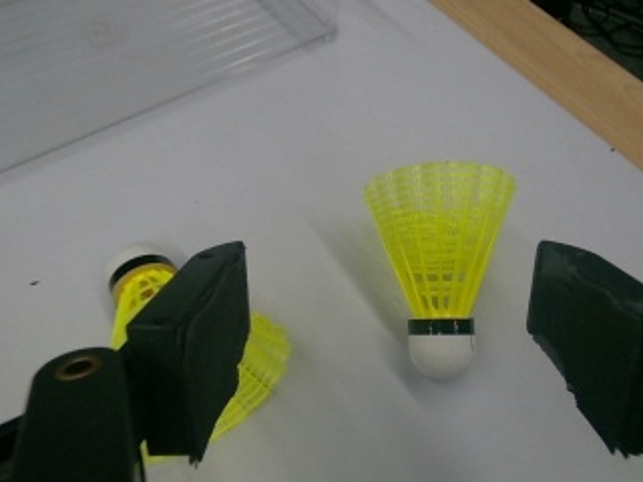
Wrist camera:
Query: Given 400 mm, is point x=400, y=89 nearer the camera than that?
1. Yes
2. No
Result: 1
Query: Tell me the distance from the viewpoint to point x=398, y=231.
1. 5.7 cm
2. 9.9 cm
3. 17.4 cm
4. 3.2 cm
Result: 3
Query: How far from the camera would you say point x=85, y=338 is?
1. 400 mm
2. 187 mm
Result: 2
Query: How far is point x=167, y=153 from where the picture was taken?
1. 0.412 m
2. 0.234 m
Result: 2
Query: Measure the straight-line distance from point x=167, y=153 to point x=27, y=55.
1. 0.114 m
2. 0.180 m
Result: 1
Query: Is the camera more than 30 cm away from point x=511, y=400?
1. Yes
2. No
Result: 2
